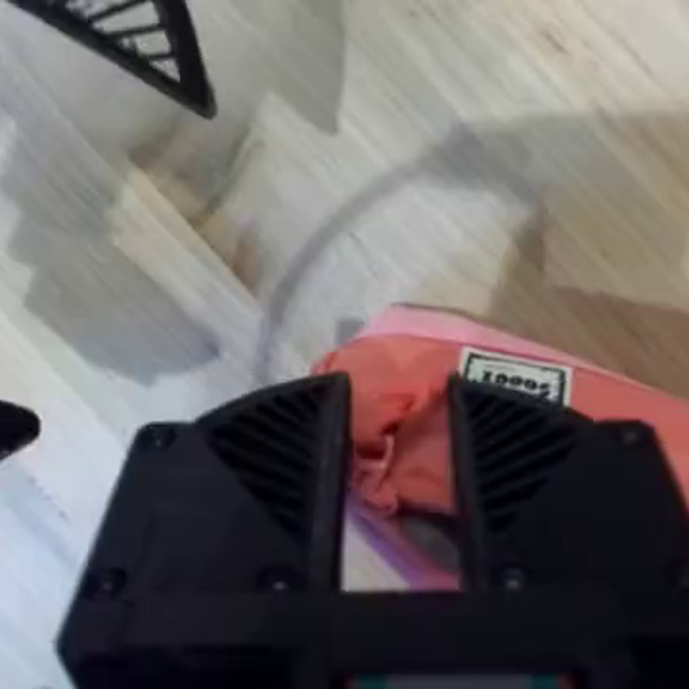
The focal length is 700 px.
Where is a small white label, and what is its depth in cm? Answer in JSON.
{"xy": [529, 376], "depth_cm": 23.2}
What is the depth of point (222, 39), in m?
0.263
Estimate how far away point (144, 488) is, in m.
0.134
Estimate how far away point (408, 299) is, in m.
0.269
